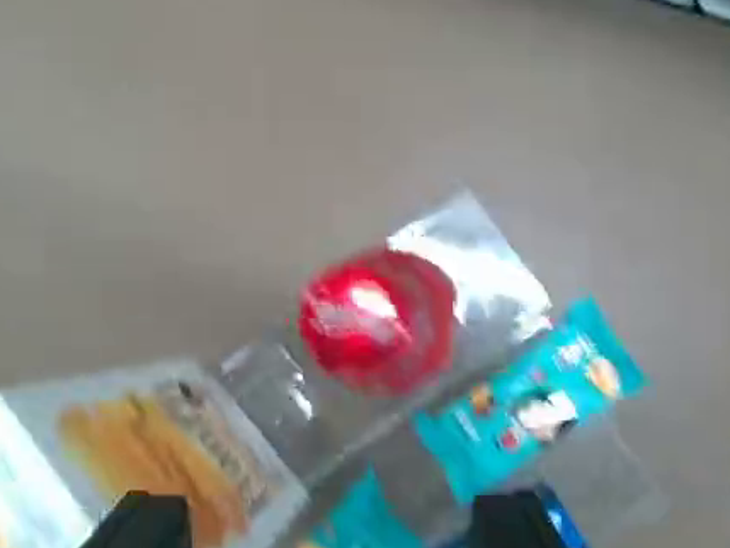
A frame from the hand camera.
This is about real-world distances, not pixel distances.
Distance (the spot at pixel <274, 358>, the spot at pixel <448, 492>): 15 centimetres
nearest pick (the spot at pixel <627, 80>, the spot at pixel <274, 358>): the spot at pixel <274, 358>
range the spot at pixel <482, 405> to the spot at pixel <627, 80>: 28 centimetres
